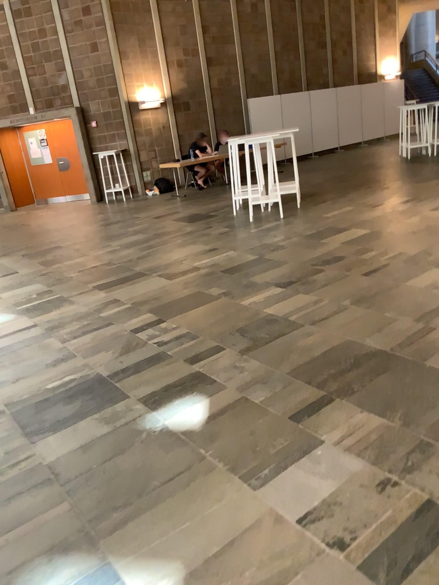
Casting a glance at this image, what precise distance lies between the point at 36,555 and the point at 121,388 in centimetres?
120

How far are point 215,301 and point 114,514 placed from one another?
2.39 meters

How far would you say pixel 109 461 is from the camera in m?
2.33

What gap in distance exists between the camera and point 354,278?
425cm

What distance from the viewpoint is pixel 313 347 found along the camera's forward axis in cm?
318

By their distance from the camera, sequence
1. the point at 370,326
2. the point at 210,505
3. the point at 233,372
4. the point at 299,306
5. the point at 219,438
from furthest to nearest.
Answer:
the point at 299,306 → the point at 370,326 → the point at 233,372 → the point at 219,438 → the point at 210,505

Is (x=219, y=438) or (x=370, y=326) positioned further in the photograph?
(x=370, y=326)

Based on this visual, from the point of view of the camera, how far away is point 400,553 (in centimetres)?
166

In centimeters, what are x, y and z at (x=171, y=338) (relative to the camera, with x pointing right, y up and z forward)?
(-35, -39, 360)

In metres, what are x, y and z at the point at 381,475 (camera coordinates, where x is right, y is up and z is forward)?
(0.68, -0.79, 2.02)

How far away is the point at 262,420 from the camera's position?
2.49 meters

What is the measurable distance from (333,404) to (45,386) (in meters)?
1.83

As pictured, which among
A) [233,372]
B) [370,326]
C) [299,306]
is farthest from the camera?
[299,306]

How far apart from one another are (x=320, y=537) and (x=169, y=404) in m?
1.20

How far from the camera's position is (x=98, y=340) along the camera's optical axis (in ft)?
12.2

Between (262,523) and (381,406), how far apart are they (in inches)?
37.2

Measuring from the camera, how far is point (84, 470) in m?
2.29

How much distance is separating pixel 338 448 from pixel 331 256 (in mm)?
2954

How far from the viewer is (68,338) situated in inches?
152

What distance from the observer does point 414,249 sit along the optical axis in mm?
4730

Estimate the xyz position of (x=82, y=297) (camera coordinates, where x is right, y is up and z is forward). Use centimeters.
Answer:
(-135, -11, 479)

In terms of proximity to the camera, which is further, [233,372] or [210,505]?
[233,372]

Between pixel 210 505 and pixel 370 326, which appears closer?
pixel 210 505
